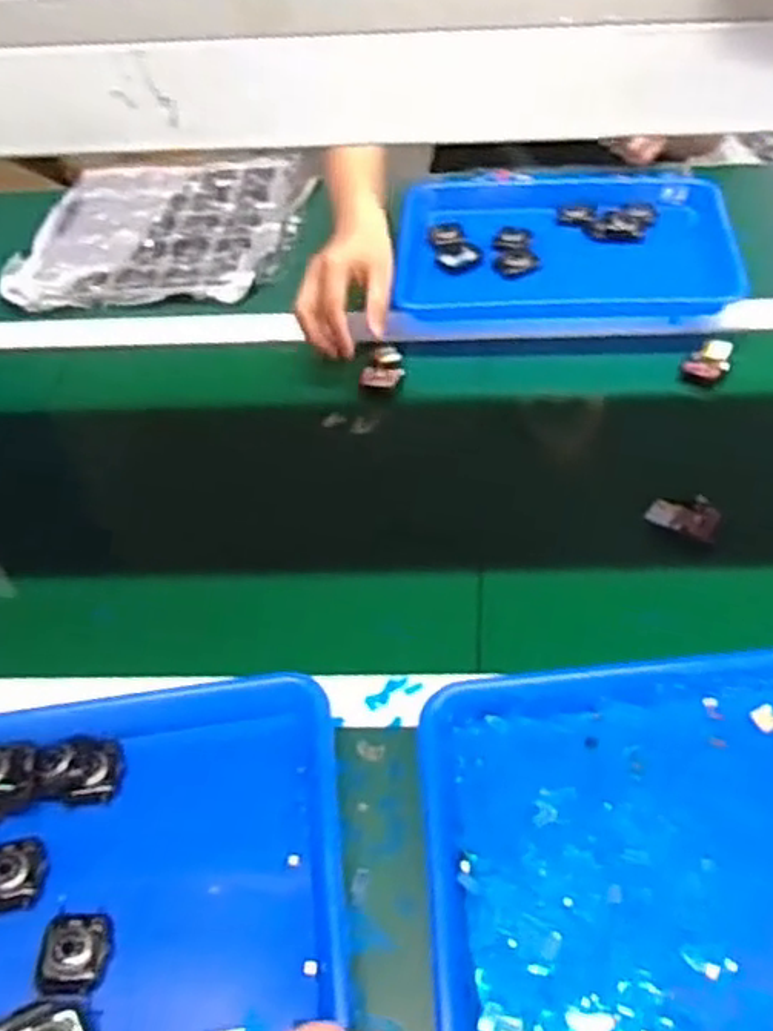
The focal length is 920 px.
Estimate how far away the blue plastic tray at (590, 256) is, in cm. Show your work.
Edges: (396, 247), (738, 247)
Physical size: about 35.3 cm
Apparent size = 738 - 396 = 342 px
Distance from the camera = focal length * physical size / apparent size = 920 * 35.3 / 342 = 95.0 cm
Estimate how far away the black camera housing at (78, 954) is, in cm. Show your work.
Edges: (75, 913), (75, 995)
Physical size: about 4.7 cm
Apparent size = 995 - 913 = 82 px
Distance from the camera = focal length * physical size / apparent size = 920 * 4.7 / 82 = 52.7 cm
